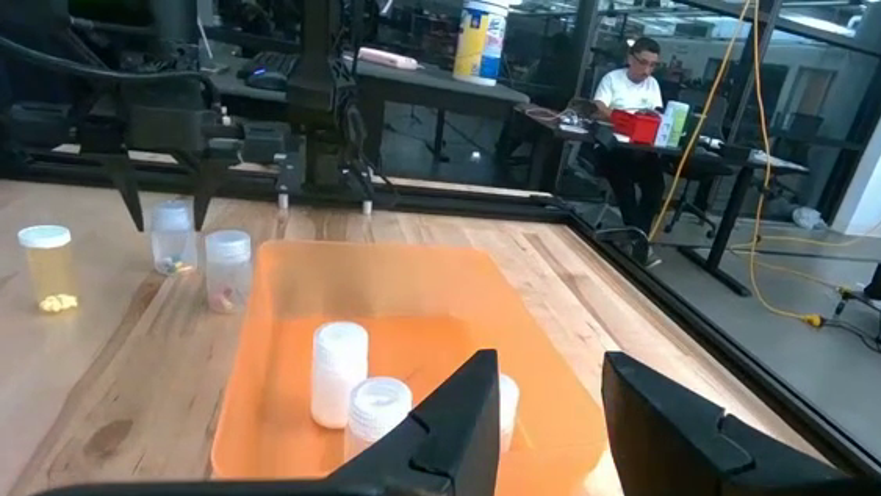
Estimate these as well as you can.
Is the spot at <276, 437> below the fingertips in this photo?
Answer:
Yes.
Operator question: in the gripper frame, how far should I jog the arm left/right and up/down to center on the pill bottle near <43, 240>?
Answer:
33.6 cm left, 3.9 cm down.
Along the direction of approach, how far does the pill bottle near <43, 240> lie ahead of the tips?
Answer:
Roughly 24.1 cm.
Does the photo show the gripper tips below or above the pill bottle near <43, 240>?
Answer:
Below.
